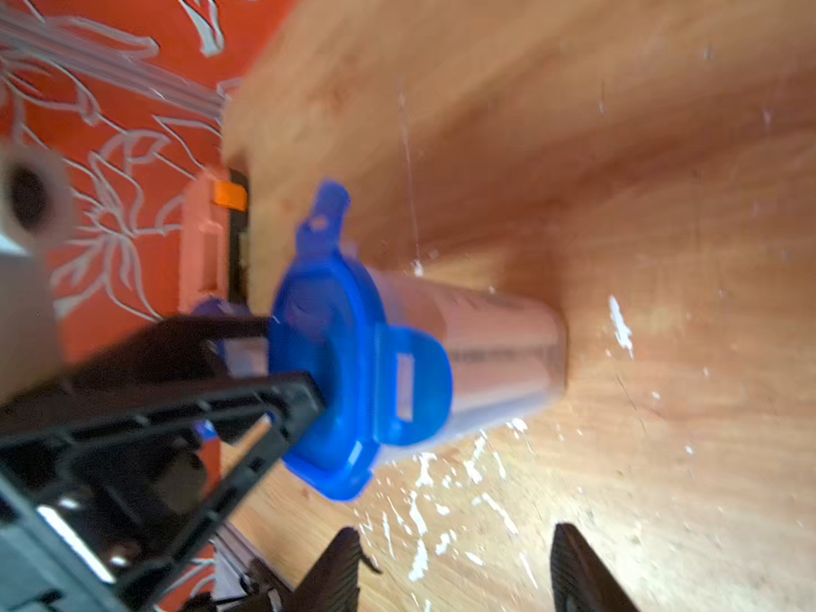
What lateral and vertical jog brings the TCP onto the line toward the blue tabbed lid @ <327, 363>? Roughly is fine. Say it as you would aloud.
Left: five centimetres, then up: two centimetres.
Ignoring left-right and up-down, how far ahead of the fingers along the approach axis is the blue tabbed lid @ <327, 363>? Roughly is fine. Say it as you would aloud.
Five centimetres.
